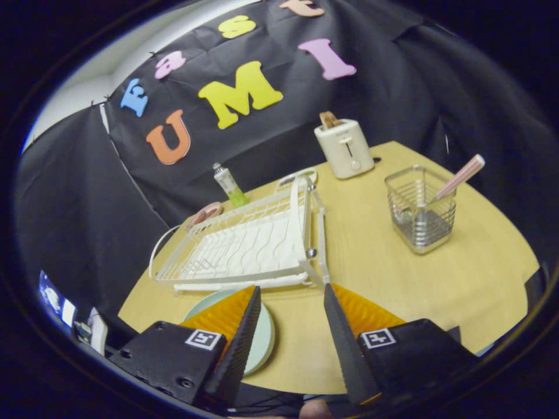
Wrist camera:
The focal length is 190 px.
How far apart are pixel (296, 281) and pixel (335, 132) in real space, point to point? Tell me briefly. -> Estimated: 0.426m.
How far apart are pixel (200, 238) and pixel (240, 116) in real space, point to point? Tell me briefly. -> Estimated: 0.625m.
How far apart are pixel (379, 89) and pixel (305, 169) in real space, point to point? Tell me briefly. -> Estimated: 0.566m.
